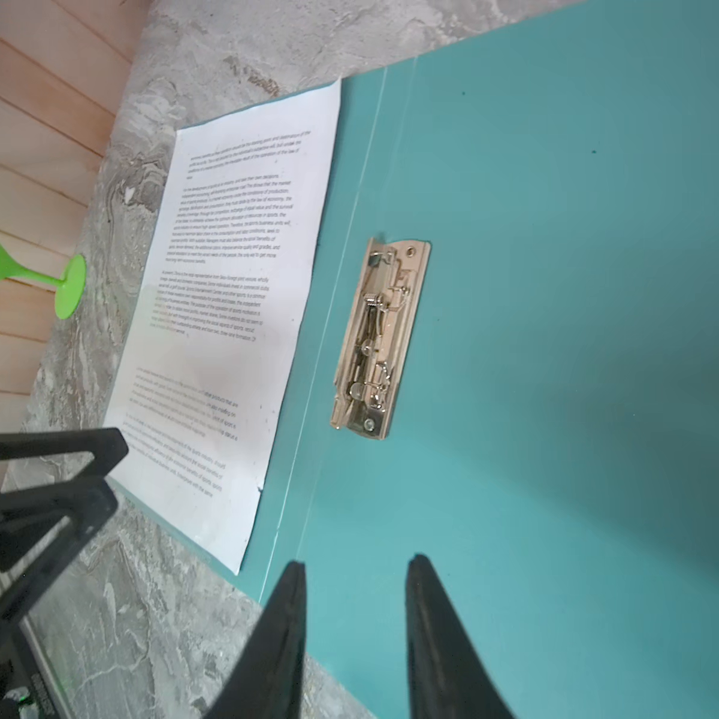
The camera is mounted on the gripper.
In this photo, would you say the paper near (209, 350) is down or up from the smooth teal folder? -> up
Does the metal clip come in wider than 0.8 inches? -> yes
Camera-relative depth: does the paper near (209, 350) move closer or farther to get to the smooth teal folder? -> closer
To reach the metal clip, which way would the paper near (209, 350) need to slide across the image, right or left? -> right
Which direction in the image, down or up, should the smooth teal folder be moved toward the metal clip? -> up
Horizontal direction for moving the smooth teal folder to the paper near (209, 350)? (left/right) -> left
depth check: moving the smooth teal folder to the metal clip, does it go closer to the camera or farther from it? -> farther
